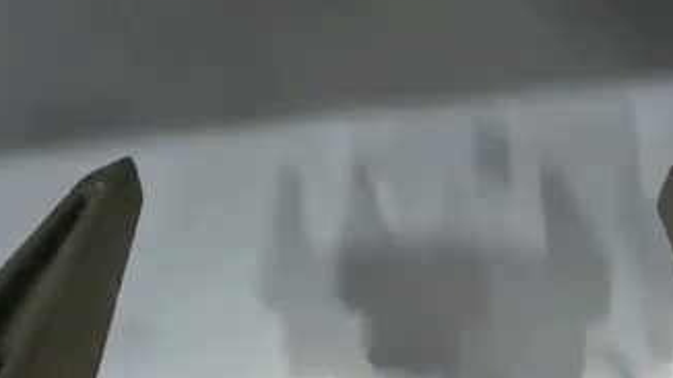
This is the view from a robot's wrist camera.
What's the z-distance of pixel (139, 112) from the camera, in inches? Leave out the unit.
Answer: 12.2
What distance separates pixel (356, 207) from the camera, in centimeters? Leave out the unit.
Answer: 27.6
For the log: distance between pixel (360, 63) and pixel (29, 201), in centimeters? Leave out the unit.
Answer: 15.9
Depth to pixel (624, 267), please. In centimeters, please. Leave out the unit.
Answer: 24.9
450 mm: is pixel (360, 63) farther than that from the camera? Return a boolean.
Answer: False
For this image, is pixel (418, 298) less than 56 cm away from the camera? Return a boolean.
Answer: True
